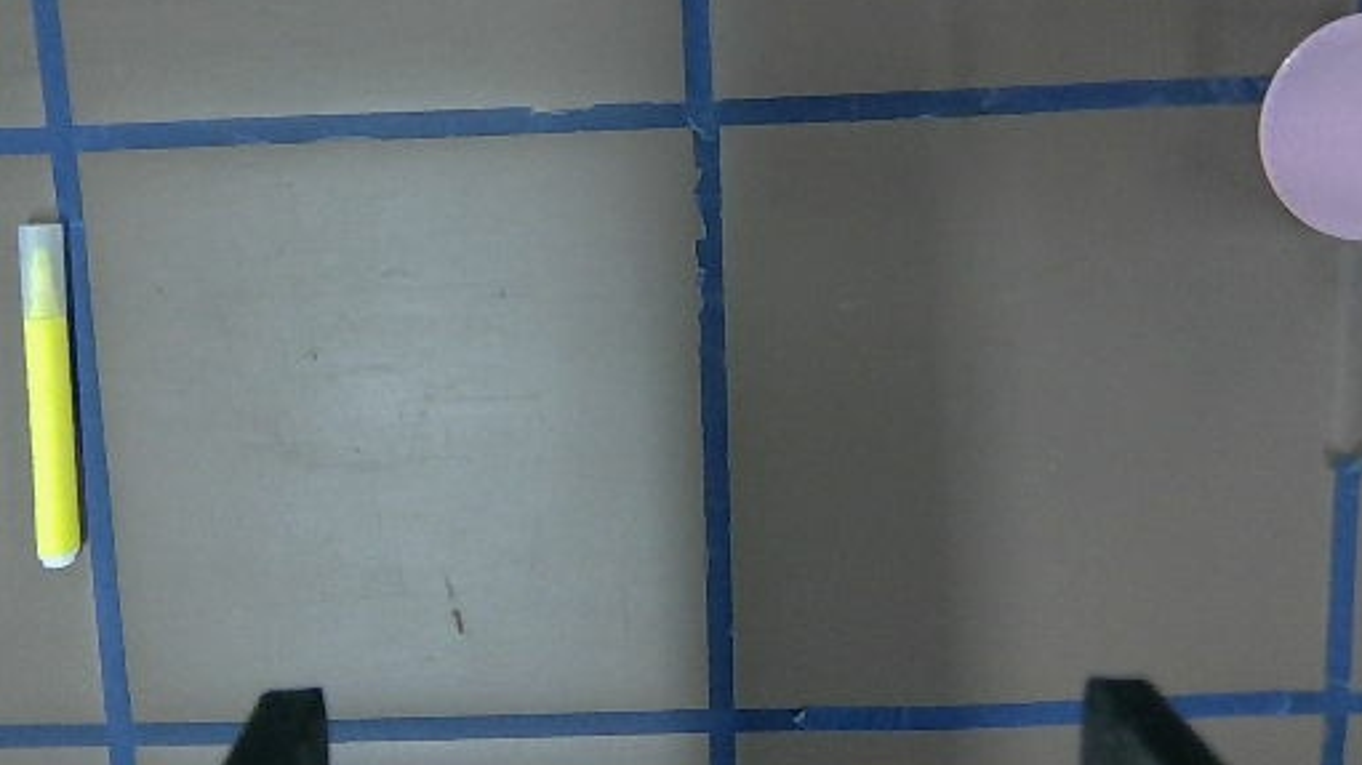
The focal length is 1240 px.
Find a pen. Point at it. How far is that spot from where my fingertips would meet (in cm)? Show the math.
Where the fingertips would meet: pixel (697, 709), depth ≈ 16.0 cm
Pen: pixel (41, 241), depth ≈ 46.1 cm
Forward = object depth - fingertip depth = 46.1 - 16.0 = 30.1 cm
Right of the fingertips ≈ -22.1 cm
Down from the fingertips ≈ -6.7 cm
Total distance = sqrt(forward^2 + right^2 + down^2) = sqrt(30.1^2 + (-22.1)^2 + (-6.7)^2) = 37.9 cm
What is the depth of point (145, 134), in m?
0.462
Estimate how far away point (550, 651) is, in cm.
48.7
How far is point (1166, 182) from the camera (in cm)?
45.7
